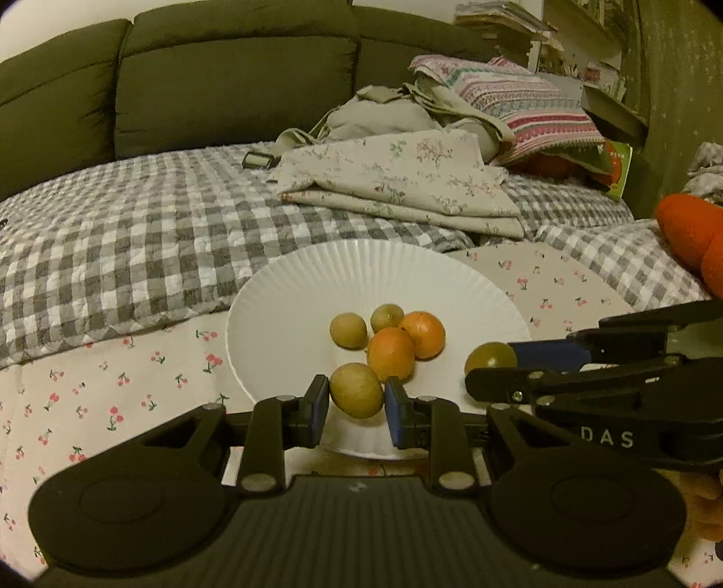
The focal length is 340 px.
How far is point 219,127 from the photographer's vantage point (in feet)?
1.962

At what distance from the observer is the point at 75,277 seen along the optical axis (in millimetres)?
218

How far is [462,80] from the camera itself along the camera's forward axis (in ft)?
1.697

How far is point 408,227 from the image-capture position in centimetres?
35.1

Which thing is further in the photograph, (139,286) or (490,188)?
(490,188)

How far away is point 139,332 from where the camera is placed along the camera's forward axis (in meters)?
0.238

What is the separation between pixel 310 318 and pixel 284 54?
26.63 inches

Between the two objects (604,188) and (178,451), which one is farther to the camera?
(604,188)

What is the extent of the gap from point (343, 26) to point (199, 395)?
0.852 meters

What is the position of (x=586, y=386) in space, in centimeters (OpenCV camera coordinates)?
(8.3, 3.0, 9.9)

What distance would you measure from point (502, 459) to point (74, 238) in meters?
0.367

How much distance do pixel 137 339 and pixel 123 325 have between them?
0.69 inches

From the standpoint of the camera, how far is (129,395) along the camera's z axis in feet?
0.634

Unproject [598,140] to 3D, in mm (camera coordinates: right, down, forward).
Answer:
(471, -319, 474)

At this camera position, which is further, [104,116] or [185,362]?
[104,116]

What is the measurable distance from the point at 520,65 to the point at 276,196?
3.672 ft

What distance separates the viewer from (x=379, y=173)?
423 mm

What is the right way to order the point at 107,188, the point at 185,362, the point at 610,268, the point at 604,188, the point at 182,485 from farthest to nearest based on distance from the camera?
the point at 604,188 → the point at 107,188 → the point at 610,268 → the point at 185,362 → the point at 182,485

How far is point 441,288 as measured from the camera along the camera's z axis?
28.2 centimetres

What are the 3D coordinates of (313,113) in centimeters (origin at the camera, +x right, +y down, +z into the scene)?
(-9.6, -42.1, 65.3)

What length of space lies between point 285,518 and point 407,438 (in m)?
0.059

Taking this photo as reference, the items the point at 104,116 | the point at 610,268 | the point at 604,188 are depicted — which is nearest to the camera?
the point at 610,268

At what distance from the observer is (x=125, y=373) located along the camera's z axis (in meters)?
0.206
